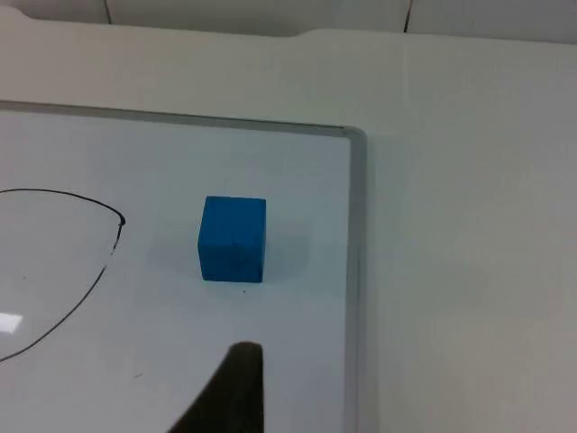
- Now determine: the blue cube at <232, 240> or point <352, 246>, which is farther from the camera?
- Point <352, 246>
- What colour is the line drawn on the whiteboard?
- The line on the whiteboard is black.
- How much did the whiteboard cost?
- Can't tell from the photo.
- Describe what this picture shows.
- A blue cube sits on a grey-edged whiteboard with a curved black line drawn on it, on a pale surface, with a dark blurry shape at the bottom of the view.
